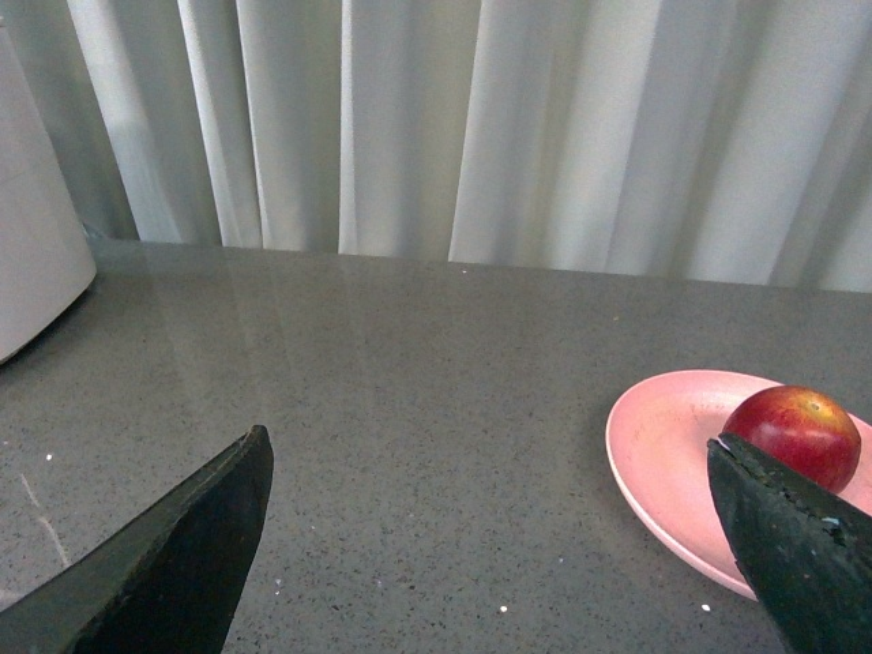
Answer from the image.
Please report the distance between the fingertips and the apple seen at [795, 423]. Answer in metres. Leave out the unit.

0.357

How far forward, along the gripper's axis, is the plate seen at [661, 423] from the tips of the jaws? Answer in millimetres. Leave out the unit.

278

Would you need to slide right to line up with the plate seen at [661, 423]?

yes

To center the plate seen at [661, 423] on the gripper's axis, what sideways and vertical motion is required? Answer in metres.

0.181 right; 0.221 down

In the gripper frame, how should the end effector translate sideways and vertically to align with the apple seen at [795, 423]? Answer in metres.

0.236 right; 0.166 down

